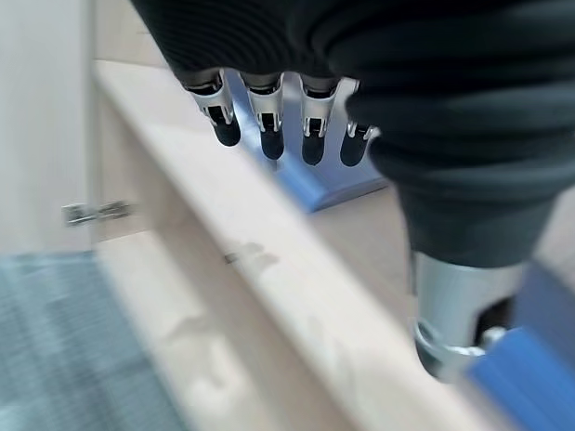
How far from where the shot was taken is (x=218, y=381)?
18.96 inches

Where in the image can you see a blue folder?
[334, 179]

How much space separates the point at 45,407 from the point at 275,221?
1.534ft

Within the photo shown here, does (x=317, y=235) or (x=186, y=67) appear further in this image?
(x=317, y=235)

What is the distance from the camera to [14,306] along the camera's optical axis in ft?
1.60

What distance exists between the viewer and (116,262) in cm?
56.4

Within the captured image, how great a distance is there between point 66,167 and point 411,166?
0.53 m

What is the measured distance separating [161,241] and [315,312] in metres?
0.48

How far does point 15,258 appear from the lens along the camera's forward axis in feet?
1.75

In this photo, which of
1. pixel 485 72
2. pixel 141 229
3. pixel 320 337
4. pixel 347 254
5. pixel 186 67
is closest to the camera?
pixel 485 72

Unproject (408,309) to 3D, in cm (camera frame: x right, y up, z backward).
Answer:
(12.0, -9.4, -28.2)

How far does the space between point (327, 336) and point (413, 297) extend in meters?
0.13

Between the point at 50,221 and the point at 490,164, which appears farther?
the point at 50,221

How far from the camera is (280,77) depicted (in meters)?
0.13

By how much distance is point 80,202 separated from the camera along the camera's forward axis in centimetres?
49.8

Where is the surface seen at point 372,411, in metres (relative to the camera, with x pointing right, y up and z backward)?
(0.062, -0.142, -0.203)

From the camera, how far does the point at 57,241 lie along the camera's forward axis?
542 millimetres

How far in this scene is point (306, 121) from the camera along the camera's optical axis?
15.5 cm
